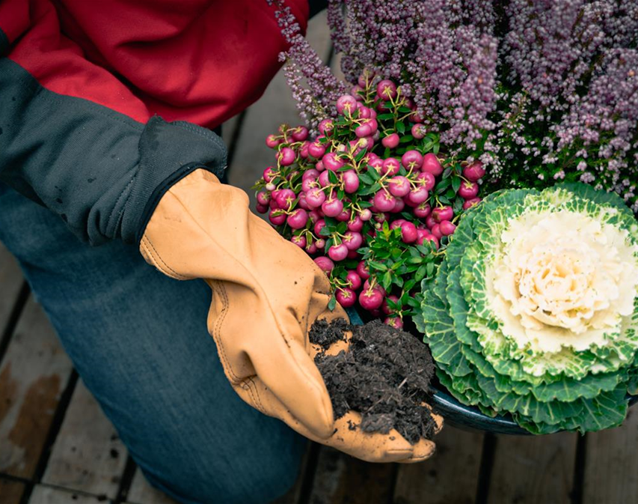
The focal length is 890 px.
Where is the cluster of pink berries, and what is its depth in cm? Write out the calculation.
Pixel: (363, 191)
Edge pixels: (338, 301), (390, 81)
Span in the image = sqrt((390 - 338)^2 + (301 - 81)^2) = 226 px
Actual span ≈ 15.3 cm
Depth = focal length * actual span / span in the image = 890 * 15.3 / 226 = 60.3 cm
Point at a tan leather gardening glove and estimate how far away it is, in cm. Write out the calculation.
Pixel: (259, 308)
Edge pixels: (173, 185), (364, 459)
Span in the image = sqrt((364 - 173)^2 + (459 - 185)^2) = 334 px
Actual span ≈ 21.1 cm
Depth = focal length * actual span / span in the image = 890 * 21.1 / 334 = 56.2 cm
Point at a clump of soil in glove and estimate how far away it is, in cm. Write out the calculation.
Pixel: (378, 377)
Edge pixels: (318, 321), (433, 430)
Span in the image = sqrt((433 - 318)^2 + (430 - 321)^2) = 158 px
Actual span ≈ 10.1 cm
Depth = focal length * actual span / span in the image = 890 * 10.1 / 158 = 56.9 cm
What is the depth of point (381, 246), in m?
0.592
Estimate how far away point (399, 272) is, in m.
0.592
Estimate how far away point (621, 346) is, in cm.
54.7
